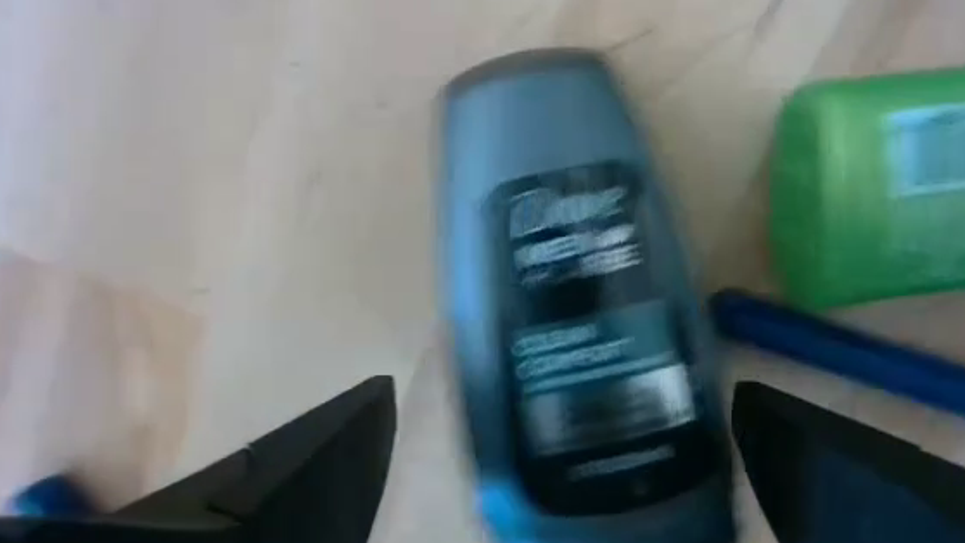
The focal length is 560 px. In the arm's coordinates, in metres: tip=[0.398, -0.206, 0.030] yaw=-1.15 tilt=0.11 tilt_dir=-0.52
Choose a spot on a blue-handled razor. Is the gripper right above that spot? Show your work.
Blue-handled razor: at (893, 362)
Going straight down, the gripper lands at: (566, 402)
Error right in the picture ≈ 0.104 m
Error up in the picture ≈ -0.014 m (as if seen from straight overhead; perspective puts the point's pixel above the landing spot)
Picture right, in the arm's axes = (cos(yaw), sin(yaw)) = (cos(-1.15), sin(-1.15)) = (0.408, -0.913)
Picture up, in the arm's axes = (-sin(yaw), cos(yaw)) = (0.913, 0.408)
Move = error right * picture right + error up * picture up = 0.104 * (0.408, -0.913) + (-0.014) * (0.913, 0.408) = (0.030, -0.101) m
Target = tip + move = (0.398, -0.206) + (0.030, -0.101) = (0.428, -0.307) m
Distance to move = sqrt(0.030^2 + (-0.101)^2) = 0.105 m
Lined up (within 0.02 m)? 0.105 >= 0.02, so no
